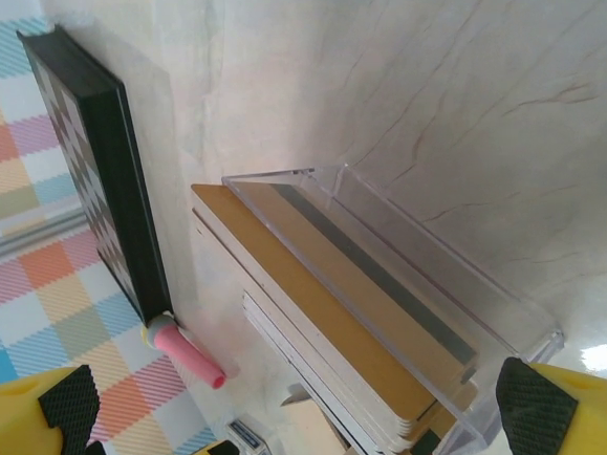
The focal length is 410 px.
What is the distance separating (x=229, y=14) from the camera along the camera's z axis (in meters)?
0.201

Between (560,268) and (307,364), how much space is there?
0.082 m

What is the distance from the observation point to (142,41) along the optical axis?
29.4 centimetres

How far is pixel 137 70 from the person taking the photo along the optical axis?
0.323 metres

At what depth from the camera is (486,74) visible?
119mm

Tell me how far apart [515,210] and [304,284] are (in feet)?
0.233

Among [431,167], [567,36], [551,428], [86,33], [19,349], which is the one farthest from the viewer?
[19,349]

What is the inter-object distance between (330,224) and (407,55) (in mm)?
61

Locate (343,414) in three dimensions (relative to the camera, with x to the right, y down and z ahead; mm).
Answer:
(11, 51, 111)

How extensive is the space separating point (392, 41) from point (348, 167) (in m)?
0.056

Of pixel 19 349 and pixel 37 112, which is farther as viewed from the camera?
pixel 19 349

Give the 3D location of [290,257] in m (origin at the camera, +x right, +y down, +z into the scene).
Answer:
(-0.004, 0.009, 0.120)

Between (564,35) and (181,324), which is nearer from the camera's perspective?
(564,35)

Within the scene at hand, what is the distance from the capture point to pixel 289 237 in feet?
0.411

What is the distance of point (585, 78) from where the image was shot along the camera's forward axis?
102 mm

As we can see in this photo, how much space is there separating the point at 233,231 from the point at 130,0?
243 mm

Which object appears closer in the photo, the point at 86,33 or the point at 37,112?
the point at 86,33

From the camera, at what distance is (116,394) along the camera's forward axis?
81.9 centimetres

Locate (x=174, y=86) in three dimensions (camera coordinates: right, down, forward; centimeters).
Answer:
(-8.9, -9.8, 28.2)

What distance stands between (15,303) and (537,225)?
99.0 cm

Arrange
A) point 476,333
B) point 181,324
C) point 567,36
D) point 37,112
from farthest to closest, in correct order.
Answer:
point 37,112 → point 181,324 → point 476,333 → point 567,36

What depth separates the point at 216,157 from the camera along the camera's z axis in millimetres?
277

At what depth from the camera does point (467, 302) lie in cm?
15.0
